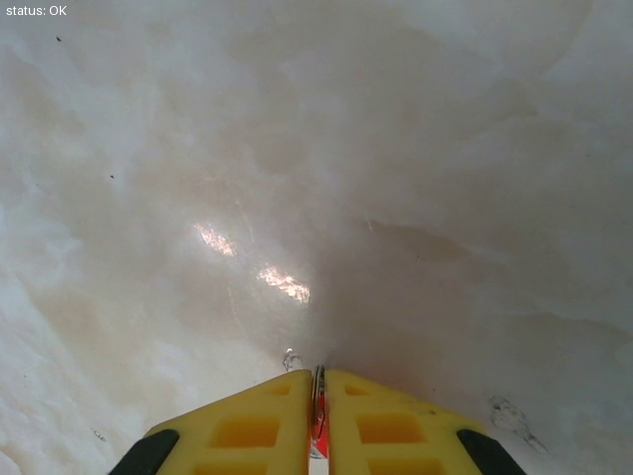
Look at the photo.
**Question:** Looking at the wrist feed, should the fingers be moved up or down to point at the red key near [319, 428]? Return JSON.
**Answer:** {"result": "down"}

